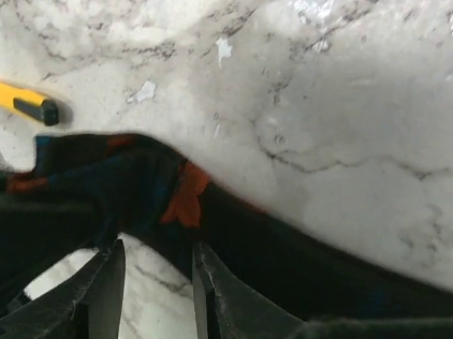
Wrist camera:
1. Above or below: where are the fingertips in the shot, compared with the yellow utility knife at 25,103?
Below
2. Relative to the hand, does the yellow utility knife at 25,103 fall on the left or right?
Left
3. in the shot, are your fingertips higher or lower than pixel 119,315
Higher
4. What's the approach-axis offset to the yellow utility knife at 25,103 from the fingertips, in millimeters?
99 mm
